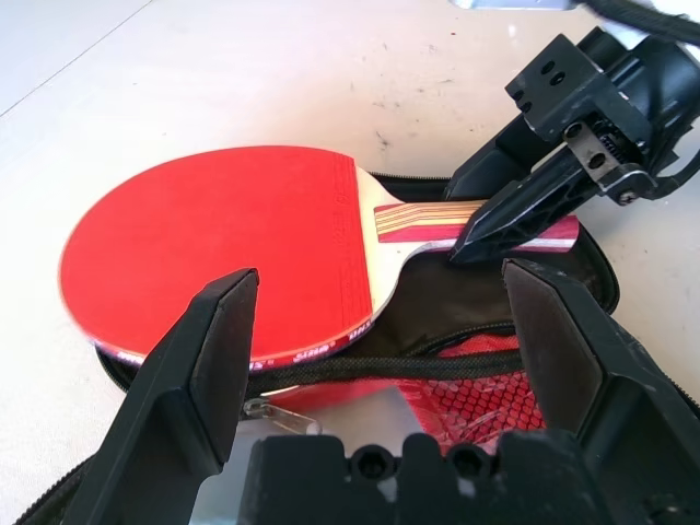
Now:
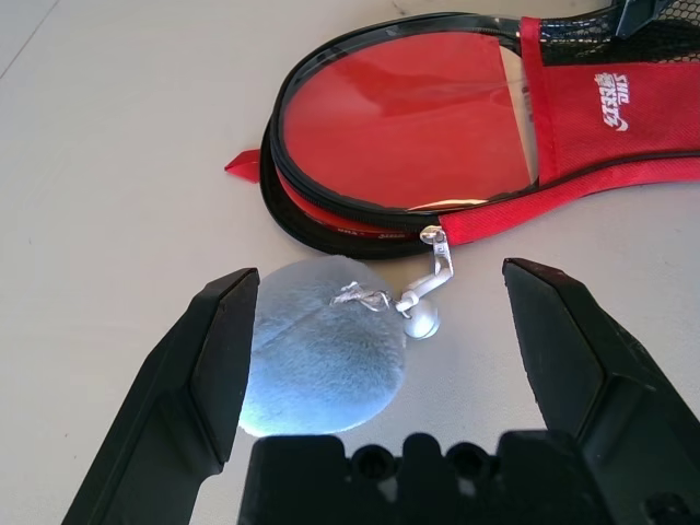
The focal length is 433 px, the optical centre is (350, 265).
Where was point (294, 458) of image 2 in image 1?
on the gripper
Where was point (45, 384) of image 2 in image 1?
out of view
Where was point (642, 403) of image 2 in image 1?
on the gripper
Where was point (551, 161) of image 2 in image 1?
hidden
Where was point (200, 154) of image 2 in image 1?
hidden
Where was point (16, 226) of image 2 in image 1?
out of view
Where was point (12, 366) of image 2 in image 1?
out of view
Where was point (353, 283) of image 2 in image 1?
hidden
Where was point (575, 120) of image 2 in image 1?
hidden
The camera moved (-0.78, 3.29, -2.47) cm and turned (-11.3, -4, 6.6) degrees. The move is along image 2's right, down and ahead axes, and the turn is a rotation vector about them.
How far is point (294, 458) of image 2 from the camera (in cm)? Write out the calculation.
Same point in image 1: it moves with the camera, so can't triangulate
Depth by eye ≈ 6.4 cm
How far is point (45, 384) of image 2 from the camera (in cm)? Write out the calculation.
Same point in image 1: out of view, so can't triangulate
Depth by eye ≈ 23.8 cm
